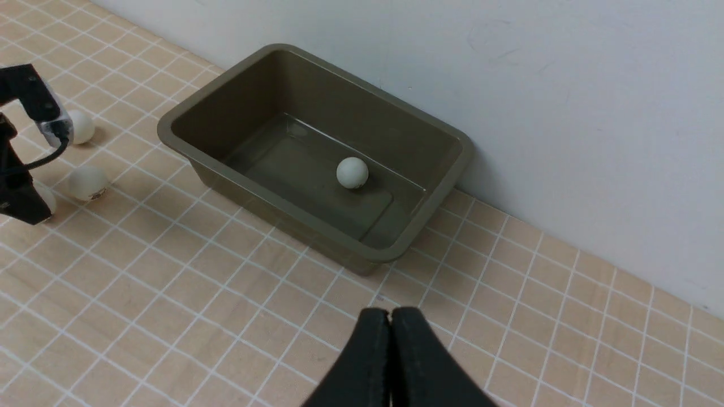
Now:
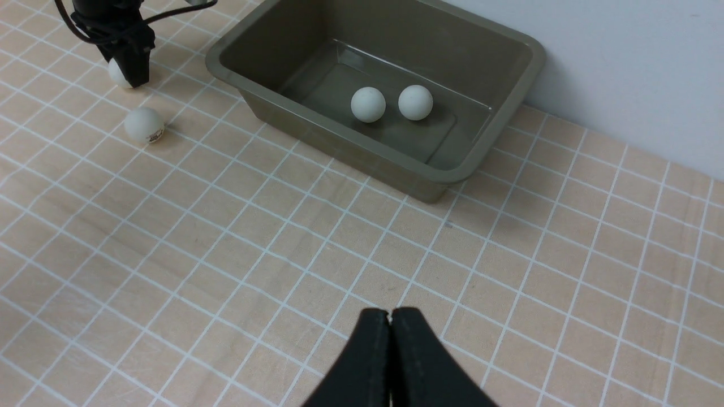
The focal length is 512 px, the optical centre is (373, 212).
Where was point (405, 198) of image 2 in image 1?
[340, 269]
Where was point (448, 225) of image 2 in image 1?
[379, 298]
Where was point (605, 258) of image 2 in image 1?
[520, 336]
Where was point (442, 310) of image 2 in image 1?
hidden
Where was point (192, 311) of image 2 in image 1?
[118, 375]
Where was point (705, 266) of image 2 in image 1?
[607, 348]
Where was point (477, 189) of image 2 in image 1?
[408, 264]
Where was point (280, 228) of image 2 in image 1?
[216, 293]
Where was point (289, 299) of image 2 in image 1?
[218, 366]
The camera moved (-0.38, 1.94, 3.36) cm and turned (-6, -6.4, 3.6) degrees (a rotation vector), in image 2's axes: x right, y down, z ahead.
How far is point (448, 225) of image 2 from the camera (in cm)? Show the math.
Same point in image 1: (379, 298)
Lens distortion: small
With the camera's turn undone = (379, 298) rotated by (6, 6.4, -3.6) degrees = (440, 242)
Disparity in y = 242 - 225 = 17 px
Pixels from centre = 242 - 212 = 30 px
Depth = (focal length · move down - pixels from centre · move ahead) / disparity = (512 · 1.94 - 30 · 3.36) / 17 = (993.28 - 100.8) / 17 = 892.48 / 17 = 52.5 cm
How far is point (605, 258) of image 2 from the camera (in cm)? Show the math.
Same point in image 1: (520, 336)
Lens distortion: small
With the camera's turn undone = (520, 336) rotated by (6, 6.4, -3.6) degrees = (587, 273)
Disparity in x = 587 - 605 = -18 px
Pixels from centre = 587 - 373 = 214 px
Depth = (focal length · move right - pixels from centre · move ahead) / disparity = (512 · (-0.38) - 214 · 3.36) / (-18) = (-194.56 - 719.04) / (-18) = -913.6 / (-18) = 50.8 cm
